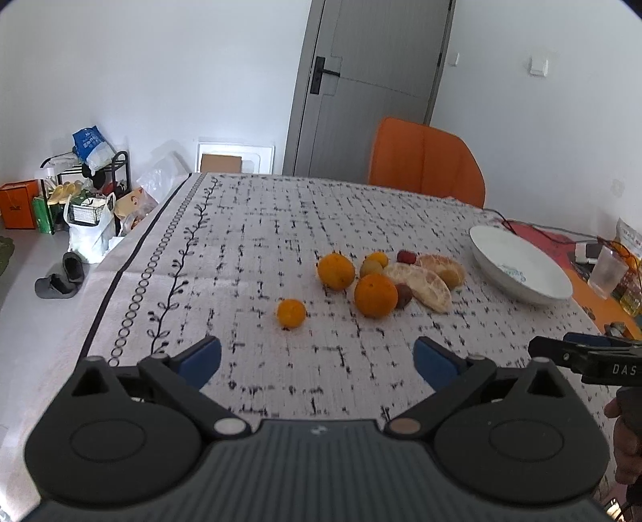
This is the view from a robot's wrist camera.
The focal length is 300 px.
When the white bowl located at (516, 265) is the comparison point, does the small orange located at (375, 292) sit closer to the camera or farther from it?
closer
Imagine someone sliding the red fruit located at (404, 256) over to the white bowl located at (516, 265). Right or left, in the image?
right
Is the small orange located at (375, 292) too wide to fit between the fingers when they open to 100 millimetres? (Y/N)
N.
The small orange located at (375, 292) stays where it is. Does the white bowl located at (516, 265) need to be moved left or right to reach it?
left
